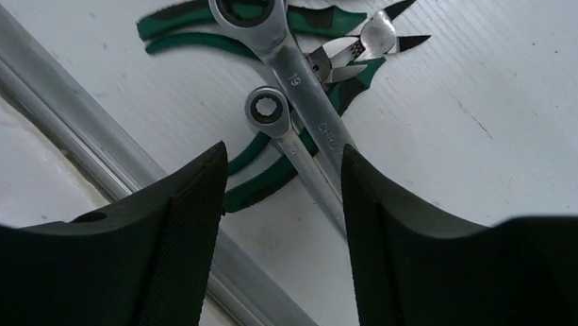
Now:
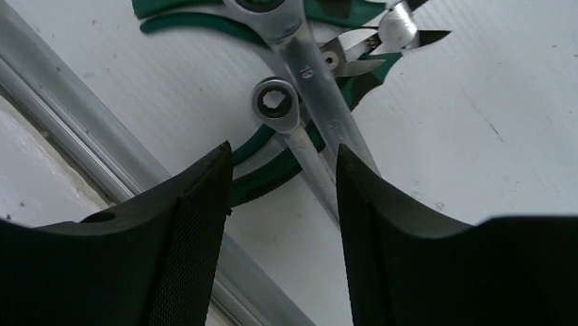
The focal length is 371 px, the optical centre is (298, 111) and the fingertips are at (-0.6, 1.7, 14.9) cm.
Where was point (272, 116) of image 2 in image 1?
[264, 121]
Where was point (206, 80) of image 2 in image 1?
[206, 94]
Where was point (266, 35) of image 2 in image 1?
[255, 47]
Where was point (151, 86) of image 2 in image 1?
[157, 102]
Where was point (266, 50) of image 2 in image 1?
[258, 62]
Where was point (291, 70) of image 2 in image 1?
[281, 78]
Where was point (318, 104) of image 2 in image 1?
[307, 109]
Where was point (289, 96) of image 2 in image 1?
[280, 103]
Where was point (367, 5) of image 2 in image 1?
[348, 15]
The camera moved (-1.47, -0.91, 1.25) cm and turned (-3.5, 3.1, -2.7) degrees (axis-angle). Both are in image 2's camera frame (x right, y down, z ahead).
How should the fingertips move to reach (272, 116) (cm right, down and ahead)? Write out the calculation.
Same point in image 1: (264, 121)
Lens distortion: small
With the camera's turn undone = (264, 121) rotated by (3.5, -3.1, 2.7) degrees = (244, 96)
Shift in x = 244 − 272 = -28 px
Pixels from centre = 244 − 298 = -54 px
Depth = (focal length × move right − pixels from centre × move ahead) ÷ shift = (371 × (-1.47) − (-54) × 1.25) ÷ (-28) = (-545.37 − (-67.5)) ÷ (-28) = -477.87 ÷ (-28) = 17.1 cm
Right of the camera = (x − centre x) × depth ÷ focal length = (272 − 298) × 17.1 ÷ 371 = -1.2 cm
Down from the camera = (y − centre y) × depth ÷ focal length = (116 − 111) × 17.1 ÷ 371 = 0.2 cm
Offset = (right, down, depth) − fingertips = (-1.2, 0.2, 17.1) − (-0.6, 1.7, 14.9) = (-0.6, -1.5, 2.2) cm
Between the fingers? no
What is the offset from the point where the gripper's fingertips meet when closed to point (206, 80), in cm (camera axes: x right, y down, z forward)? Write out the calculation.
Same point in image 1: (206, 94)
Lens distortion: small
With the camera's turn undone = (206, 94) rotated by (3.5, -3.1, 2.7) degrees = (185, 66)
Shift in x = 185 − 206 = -21 px
Pixels from centre = 185 − 298 = -113 px
Depth = (focal length × move right − pixels from centre × move ahead) ÷ shift = (371 × (-1.47) − (-113) × 1.25) ÷ (-21) = (-545.37 − (-141.25)) ÷ (-21) = -404.12 ÷ (-21) = 19.2 cm
Right of the camera = (x − centre x) × depth ÷ focal length = (206 − 298) × 19.2 ÷ 371 = -4.8 cm
Down from the camera = (y − centre y) × depth ÷ focal length = (80 − 111) × 19.2 ÷ 371 = -1.6 cm
Offset = (right, down, depth) − fingertips = (-4.8, -1.6, 19.2) − (-0.6, 1.7, 14.9) = (-4.2, -3.3, 4.3) cm
Between the fingers? no
